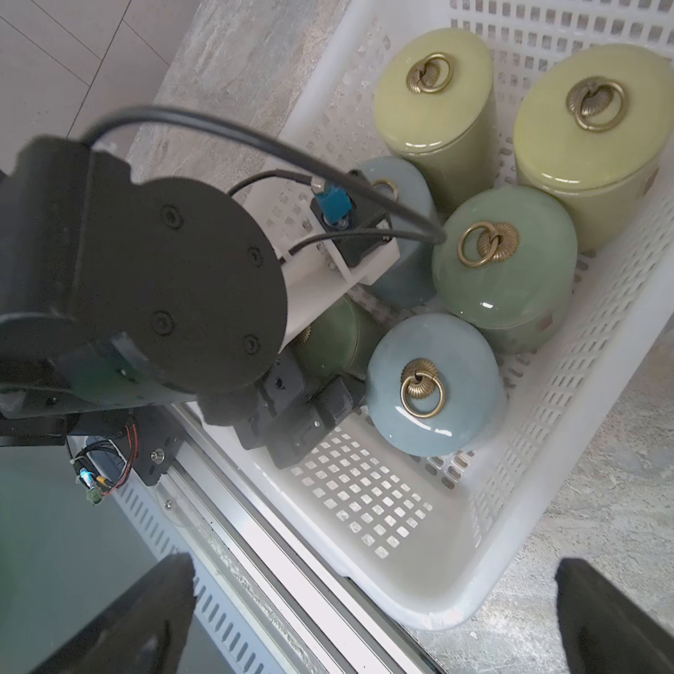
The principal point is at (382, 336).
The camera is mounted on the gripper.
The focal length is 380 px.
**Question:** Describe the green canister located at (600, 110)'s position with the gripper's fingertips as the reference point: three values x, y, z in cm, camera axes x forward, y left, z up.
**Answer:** (10.2, -11.8, 16.9)

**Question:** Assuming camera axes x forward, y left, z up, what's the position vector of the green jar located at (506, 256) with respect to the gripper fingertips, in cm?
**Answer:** (11.4, -7.3, 10.1)

